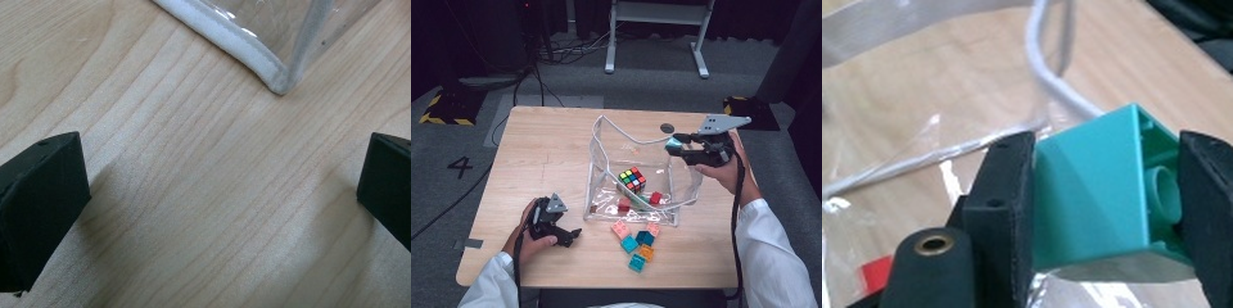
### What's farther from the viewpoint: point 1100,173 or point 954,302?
point 1100,173

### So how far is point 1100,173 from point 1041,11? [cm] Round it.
roughly 11 cm

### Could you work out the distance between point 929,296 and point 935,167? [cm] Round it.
roughly 31 cm

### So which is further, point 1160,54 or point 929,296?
point 1160,54

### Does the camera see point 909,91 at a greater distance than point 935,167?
yes

